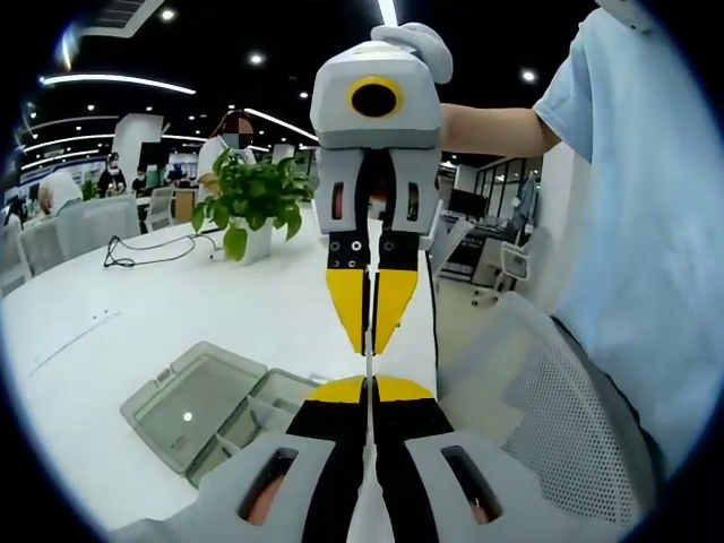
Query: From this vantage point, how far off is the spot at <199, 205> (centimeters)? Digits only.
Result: 49.4
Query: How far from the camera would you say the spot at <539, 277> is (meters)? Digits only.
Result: 1.863
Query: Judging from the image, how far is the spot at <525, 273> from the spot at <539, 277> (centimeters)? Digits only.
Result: 30.6
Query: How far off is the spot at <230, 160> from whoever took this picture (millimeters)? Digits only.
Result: 544
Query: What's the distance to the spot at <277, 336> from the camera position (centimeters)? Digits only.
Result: 34.7
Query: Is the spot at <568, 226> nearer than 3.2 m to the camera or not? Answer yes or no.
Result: yes
